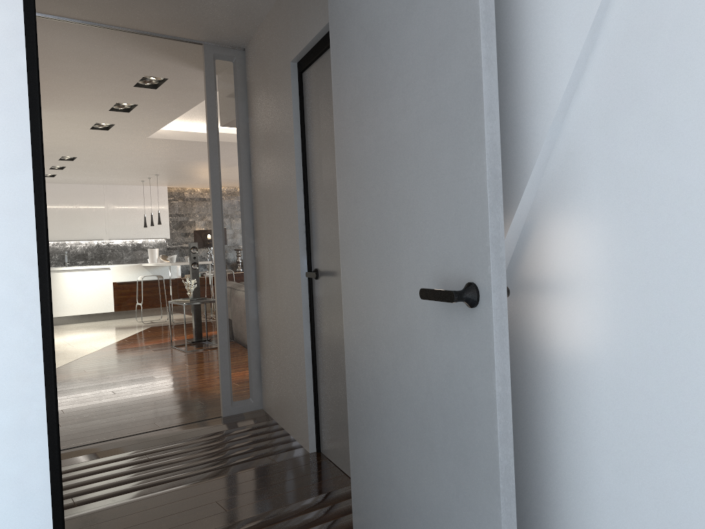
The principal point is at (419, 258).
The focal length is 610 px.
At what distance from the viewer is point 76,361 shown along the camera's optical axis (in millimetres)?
6582

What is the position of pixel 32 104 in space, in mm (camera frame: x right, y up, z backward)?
(-1008, 401, -1577)

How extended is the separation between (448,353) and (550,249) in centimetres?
36

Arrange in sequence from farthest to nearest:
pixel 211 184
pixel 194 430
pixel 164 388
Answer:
pixel 164 388
pixel 211 184
pixel 194 430

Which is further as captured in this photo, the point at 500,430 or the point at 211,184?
the point at 211,184

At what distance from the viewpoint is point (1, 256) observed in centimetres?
151

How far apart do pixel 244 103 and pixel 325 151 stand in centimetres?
154

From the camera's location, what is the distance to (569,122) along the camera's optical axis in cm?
135

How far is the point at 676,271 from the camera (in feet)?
3.66

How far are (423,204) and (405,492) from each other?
849mm

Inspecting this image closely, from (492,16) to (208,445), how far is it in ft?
9.83

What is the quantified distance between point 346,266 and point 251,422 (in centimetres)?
222

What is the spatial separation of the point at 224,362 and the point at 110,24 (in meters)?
2.22

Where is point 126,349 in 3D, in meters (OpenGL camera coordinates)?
(-3.55, -1.10, -7.33)

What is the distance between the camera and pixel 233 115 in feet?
13.6

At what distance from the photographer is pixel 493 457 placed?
1365mm

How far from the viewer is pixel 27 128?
1548mm

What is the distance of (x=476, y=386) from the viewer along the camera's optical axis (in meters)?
1.41

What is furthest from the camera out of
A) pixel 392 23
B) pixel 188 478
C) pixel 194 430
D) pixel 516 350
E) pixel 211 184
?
pixel 211 184

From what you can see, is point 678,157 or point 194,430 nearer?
point 678,157

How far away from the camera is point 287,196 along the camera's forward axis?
3401mm

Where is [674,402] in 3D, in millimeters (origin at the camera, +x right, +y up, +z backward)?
(478, -270, -1134)

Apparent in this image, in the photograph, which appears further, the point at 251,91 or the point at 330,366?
the point at 251,91
